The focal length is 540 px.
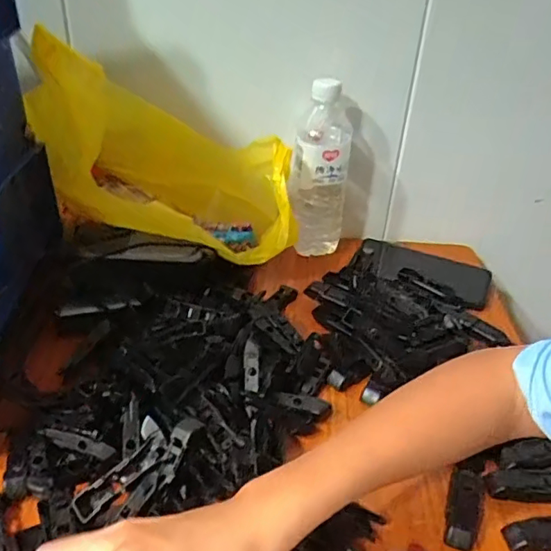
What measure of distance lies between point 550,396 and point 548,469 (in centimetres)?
14.6

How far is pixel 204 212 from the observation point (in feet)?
2.27

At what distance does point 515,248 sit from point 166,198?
0.44 m

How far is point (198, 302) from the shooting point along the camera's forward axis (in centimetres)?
54.0

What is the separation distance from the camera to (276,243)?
0.56 meters

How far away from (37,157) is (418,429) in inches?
19.31

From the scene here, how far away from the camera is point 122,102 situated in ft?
1.94

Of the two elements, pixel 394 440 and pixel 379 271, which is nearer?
pixel 394 440

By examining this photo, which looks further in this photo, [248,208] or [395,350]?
[248,208]

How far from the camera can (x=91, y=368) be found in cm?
51.5

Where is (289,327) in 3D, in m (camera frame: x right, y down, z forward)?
(0.014, 0.052, 0.537)

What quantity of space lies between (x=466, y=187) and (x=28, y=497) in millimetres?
522

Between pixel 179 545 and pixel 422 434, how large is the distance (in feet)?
0.50

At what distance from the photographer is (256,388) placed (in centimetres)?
45.3

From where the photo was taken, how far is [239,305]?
53.9 centimetres

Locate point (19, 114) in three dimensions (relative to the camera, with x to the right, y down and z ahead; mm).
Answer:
(-267, -168, 558)

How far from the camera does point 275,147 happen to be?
586 mm

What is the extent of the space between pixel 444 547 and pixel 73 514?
259mm

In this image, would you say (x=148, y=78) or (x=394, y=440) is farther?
(x=148, y=78)

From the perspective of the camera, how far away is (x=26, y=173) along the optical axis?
1.869ft

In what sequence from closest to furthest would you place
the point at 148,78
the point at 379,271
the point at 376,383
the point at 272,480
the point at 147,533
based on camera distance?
the point at 147,533, the point at 272,480, the point at 376,383, the point at 379,271, the point at 148,78

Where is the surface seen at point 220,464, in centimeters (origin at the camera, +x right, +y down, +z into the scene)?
(-4.1, 14.0, 39.6)

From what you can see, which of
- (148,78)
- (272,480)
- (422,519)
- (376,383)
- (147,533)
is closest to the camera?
(147,533)
